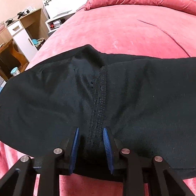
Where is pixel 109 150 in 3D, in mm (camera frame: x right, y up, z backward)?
(10, -41, -81)

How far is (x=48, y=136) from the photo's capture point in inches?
5.75

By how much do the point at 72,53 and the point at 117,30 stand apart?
0.216 metres

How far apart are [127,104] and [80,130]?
0.227 feet

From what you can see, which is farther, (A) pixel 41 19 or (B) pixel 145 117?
(A) pixel 41 19

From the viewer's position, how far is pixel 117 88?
150 mm

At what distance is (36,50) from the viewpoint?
140.0cm

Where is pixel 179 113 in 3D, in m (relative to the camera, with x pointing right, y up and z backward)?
(0.107, -0.019, -0.117)

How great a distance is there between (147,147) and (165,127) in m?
0.034

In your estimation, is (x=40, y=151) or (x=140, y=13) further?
(x=140, y=13)

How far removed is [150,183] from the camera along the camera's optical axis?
0.056 metres

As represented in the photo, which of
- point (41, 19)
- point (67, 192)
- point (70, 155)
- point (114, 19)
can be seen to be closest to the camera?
point (70, 155)

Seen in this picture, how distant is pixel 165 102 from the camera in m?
0.128

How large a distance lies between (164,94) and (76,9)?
5.910ft

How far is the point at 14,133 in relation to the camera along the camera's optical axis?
0.157 meters

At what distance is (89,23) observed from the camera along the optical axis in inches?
17.88

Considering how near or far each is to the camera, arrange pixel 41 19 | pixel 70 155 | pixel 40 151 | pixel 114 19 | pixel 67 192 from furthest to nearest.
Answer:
pixel 41 19 > pixel 114 19 > pixel 40 151 > pixel 67 192 > pixel 70 155

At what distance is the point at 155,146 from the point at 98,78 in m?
0.122

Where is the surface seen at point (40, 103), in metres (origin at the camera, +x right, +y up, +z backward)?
(-0.102, -0.010, -0.182)

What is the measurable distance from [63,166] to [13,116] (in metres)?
0.187

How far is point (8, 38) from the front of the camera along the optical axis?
90.8 cm

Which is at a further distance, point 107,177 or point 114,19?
point 114,19

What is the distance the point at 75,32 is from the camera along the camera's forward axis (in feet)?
1.364
